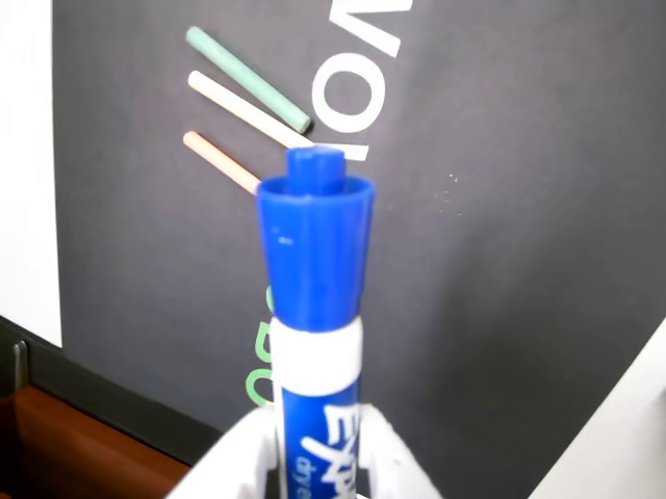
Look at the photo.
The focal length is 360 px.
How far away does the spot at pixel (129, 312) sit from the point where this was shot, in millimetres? approx. 289 millimetres
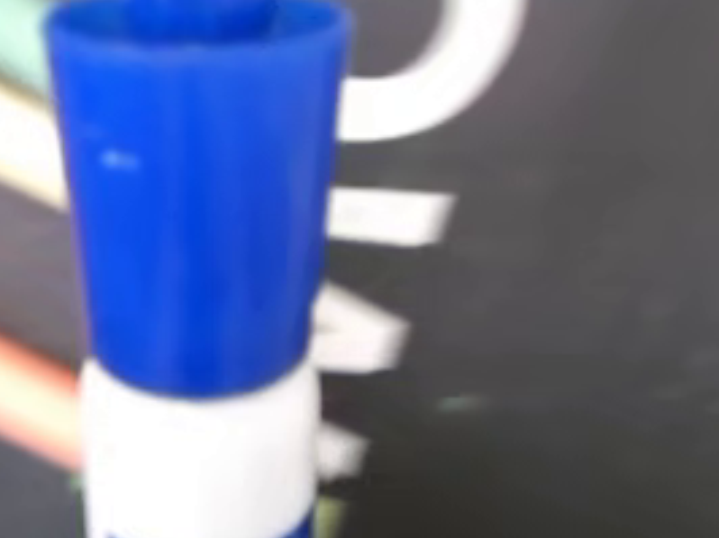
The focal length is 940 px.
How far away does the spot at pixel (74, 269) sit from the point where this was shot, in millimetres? approx. 129 millimetres
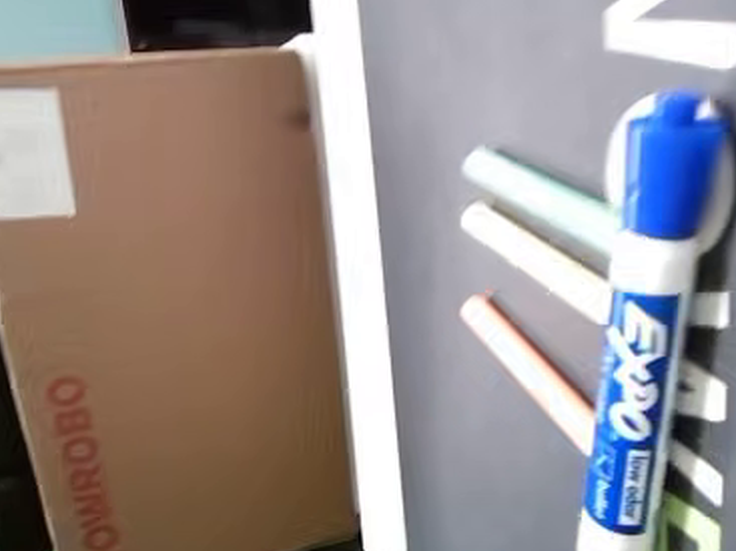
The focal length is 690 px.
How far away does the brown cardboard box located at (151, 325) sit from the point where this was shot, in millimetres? approx. 457 millimetres
